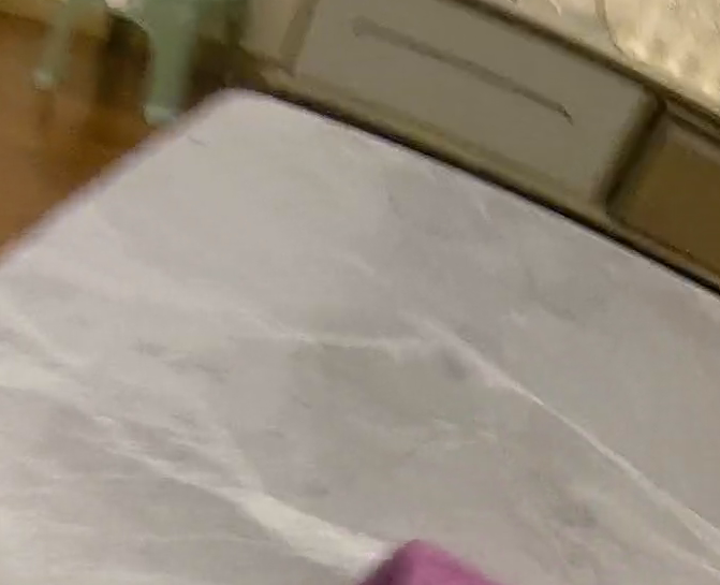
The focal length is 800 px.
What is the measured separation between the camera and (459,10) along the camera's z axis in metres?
1.278

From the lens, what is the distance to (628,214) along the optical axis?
1326 millimetres

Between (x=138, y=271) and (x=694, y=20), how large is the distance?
1262 mm

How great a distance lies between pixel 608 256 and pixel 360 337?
0.732 ft

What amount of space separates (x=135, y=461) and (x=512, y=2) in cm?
123.0

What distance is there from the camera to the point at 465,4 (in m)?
1.270

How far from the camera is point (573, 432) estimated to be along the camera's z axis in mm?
328

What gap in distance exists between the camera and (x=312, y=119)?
20.02 inches

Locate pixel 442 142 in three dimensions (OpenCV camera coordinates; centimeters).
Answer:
(13.9, -26.4, 138.8)

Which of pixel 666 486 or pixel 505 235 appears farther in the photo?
pixel 505 235

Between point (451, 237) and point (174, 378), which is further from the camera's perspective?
point (451, 237)

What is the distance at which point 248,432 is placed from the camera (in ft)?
0.886

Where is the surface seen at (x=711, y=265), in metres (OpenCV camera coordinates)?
(0.607, -0.069, 1.324)

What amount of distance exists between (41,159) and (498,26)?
30.33 inches

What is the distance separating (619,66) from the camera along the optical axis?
49.24 inches

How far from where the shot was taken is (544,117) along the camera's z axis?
4.336 feet

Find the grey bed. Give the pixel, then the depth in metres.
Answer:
(284, 395), 0.290 metres

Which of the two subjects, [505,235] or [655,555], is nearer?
[655,555]
